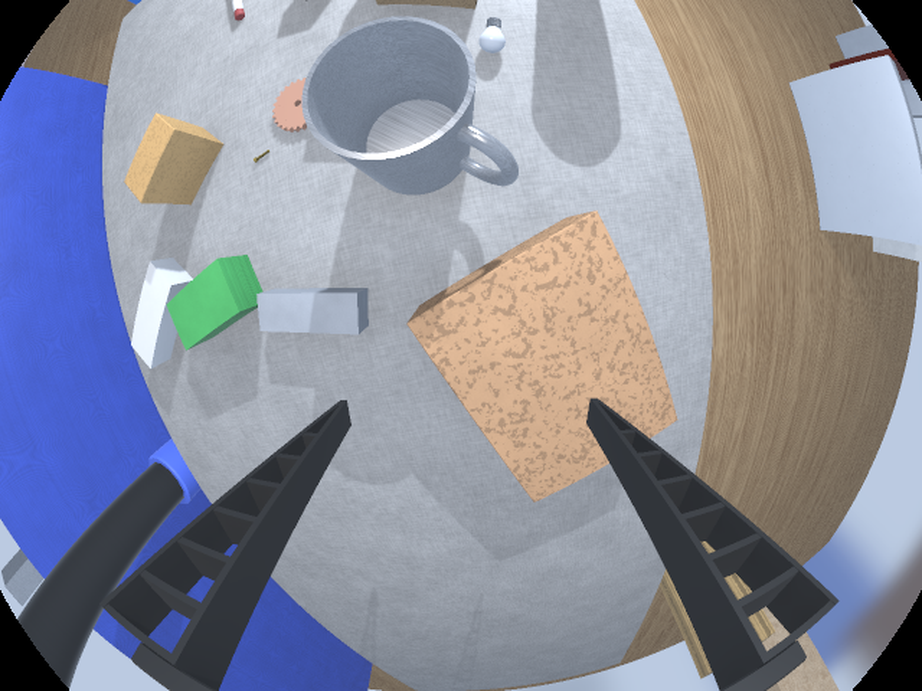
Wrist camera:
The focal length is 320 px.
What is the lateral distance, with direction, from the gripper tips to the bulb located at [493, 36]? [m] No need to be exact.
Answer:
0.02 m to the right.
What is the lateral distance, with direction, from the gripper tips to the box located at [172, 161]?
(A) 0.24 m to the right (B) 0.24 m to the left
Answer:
(B)
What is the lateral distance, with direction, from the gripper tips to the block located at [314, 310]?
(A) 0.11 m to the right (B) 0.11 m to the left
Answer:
(B)
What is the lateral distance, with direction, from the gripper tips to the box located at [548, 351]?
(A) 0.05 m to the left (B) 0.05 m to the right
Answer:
(B)
